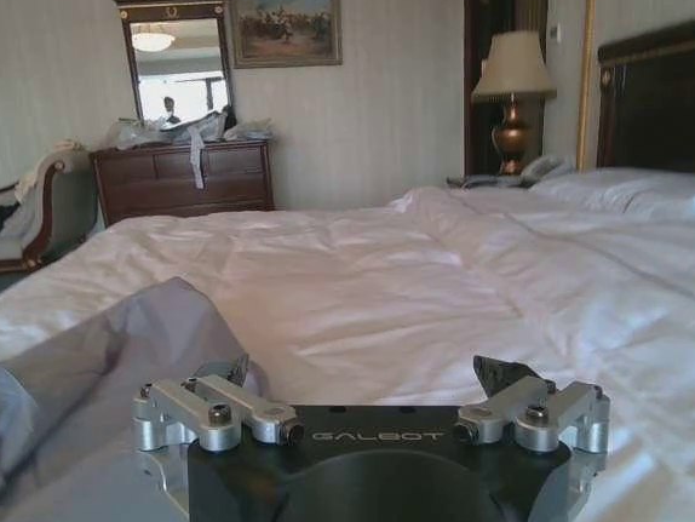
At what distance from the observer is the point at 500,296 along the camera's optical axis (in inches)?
32.90

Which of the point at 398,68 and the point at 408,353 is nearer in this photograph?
the point at 408,353

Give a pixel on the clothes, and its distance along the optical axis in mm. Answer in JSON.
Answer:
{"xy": [103, 362], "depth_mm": 516}

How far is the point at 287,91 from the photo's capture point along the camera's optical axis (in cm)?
359.2

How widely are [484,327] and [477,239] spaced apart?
0.408m

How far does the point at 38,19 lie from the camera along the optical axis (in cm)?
324.0

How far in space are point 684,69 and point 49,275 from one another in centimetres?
208.8

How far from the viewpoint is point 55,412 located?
1.411ft

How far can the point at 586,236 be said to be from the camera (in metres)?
0.944

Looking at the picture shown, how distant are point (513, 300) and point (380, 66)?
3.254 m

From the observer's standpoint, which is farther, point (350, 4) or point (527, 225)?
point (350, 4)

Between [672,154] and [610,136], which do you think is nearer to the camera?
[672,154]

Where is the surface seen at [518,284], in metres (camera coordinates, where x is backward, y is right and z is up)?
(-0.802, 0.288, -0.039)

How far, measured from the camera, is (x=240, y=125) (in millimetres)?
3287

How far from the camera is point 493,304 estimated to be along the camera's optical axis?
809 mm

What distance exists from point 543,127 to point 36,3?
3.471 metres

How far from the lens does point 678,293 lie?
65.3 centimetres

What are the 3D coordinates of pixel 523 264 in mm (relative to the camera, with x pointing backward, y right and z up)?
(-866, 320, -6)
